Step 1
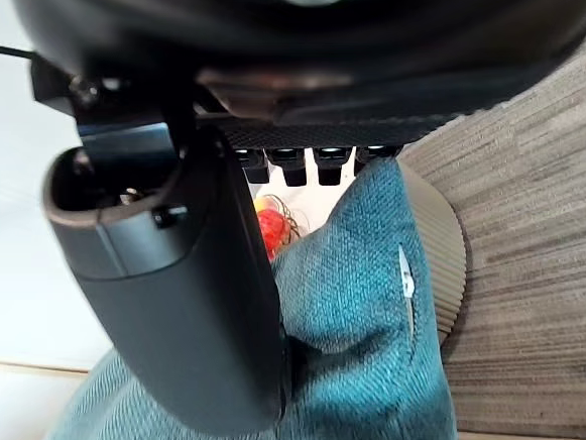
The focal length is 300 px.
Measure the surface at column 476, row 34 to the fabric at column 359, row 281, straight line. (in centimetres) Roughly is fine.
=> Roughly 6 cm.
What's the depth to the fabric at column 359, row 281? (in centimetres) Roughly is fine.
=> Close to 9 cm.
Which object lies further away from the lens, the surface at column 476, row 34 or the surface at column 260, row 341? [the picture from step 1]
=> The surface at column 260, row 341 is further.
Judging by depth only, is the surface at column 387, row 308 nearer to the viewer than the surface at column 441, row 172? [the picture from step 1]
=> Yes.
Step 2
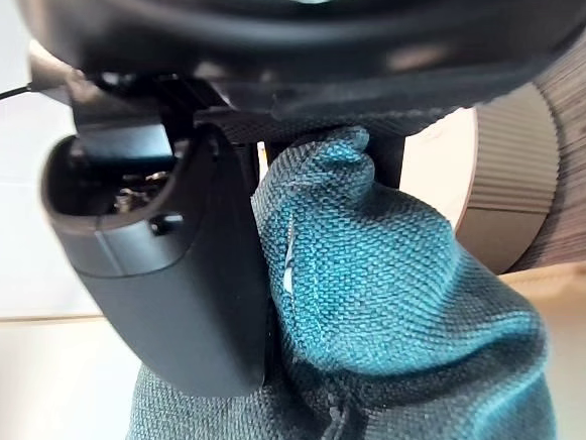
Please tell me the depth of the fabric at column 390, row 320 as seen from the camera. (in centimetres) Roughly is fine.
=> Roughly 7 cm from the viewpoint.
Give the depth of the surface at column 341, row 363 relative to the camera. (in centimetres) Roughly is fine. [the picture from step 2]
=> About 7 cm from the camera.
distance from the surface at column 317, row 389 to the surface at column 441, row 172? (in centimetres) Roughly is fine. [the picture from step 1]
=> Just about 71 cm.
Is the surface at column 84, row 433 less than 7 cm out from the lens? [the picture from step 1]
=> No.
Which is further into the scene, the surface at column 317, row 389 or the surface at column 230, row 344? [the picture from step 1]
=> That would be the surface at column 317, row 389.
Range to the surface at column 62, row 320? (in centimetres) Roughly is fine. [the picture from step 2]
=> The camera is 78 cm from the surface at column 62, row 320.
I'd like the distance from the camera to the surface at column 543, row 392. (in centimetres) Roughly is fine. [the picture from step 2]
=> About 7 cm from the camera.
